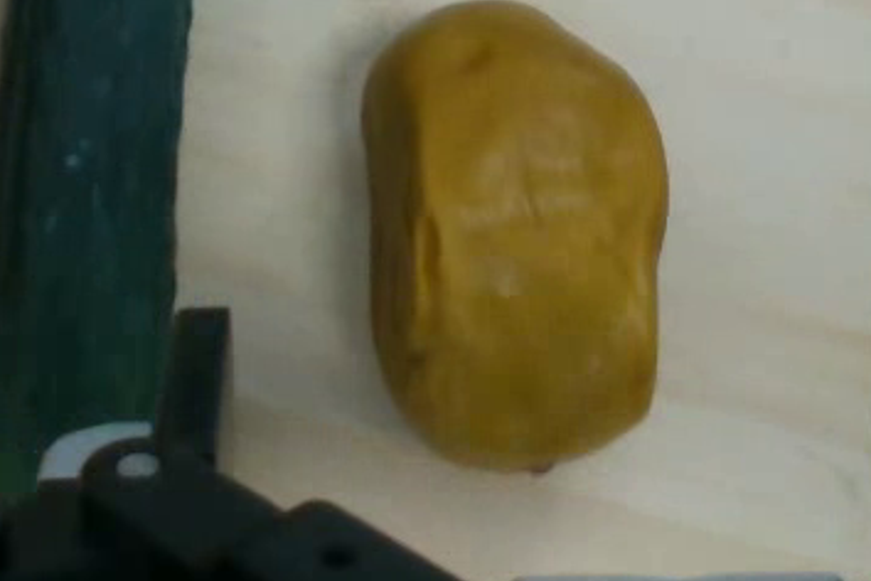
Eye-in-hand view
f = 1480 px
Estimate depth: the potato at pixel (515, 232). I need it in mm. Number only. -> 280
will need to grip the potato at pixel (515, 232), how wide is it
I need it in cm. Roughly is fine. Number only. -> 6
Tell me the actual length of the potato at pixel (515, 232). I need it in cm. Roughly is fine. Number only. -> 9
